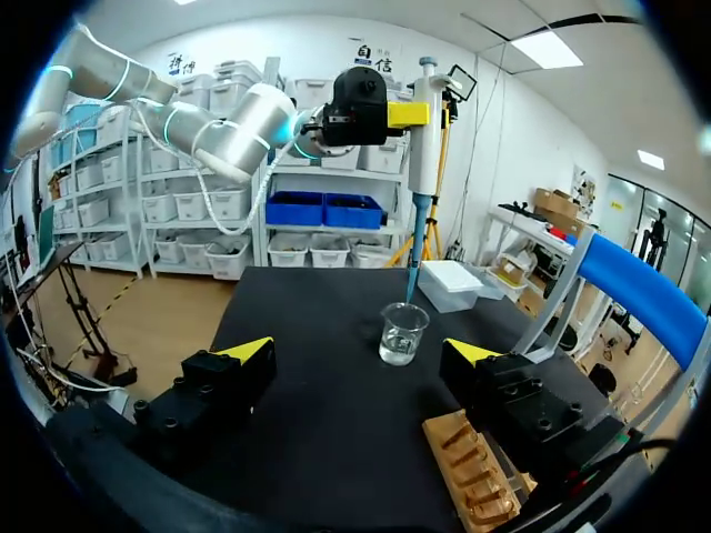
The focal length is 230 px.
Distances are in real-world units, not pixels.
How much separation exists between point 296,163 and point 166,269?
60.47 inches

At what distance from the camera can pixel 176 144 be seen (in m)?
0.29

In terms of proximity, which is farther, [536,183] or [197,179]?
[536,183]

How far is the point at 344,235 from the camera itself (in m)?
2.16

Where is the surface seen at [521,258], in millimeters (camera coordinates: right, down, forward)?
(1991, -19, 2405)

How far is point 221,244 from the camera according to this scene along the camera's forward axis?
173.2 cm

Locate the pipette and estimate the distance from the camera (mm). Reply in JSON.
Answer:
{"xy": [423, 162], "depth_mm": 209}

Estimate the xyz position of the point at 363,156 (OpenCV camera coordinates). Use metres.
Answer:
(0.024, -0.748, 1.578)

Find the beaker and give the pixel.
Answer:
(402, 333)

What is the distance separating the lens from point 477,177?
2.33 metres

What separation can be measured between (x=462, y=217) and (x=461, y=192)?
0.900ft

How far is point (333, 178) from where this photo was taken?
2075 millimetres

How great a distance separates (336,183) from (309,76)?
110.5 cm

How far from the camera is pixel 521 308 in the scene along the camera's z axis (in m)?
1.88

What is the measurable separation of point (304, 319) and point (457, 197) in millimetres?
2417

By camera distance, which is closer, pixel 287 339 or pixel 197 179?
pixel 287 339

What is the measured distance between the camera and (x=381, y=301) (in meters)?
0.50

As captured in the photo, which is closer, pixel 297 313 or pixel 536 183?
pixel 297 313

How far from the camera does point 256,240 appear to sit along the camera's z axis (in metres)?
1.67
